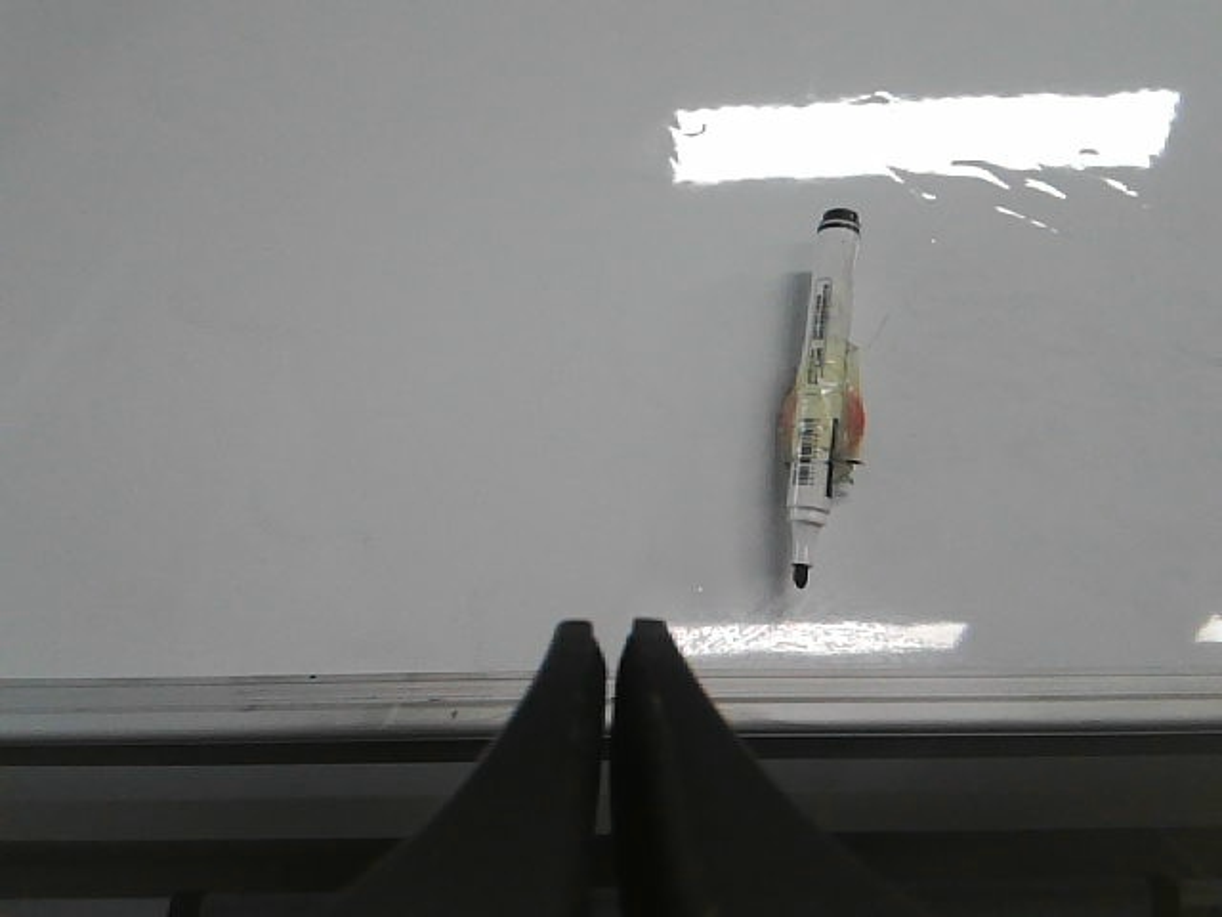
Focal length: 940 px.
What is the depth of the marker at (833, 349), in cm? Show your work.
True size: about 11.6 cm
Opposite edges: (817, 533), (846, 211)
Size in the image = sqrt((846 - 817)^2 + (533 - 211)^2) = 323 px
Distance = focal length * true size / size in the image = 940 * 11.6 / 323 = 33.8 cm
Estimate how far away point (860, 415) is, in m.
0.336
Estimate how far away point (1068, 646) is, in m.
0.326
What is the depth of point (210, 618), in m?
0.317
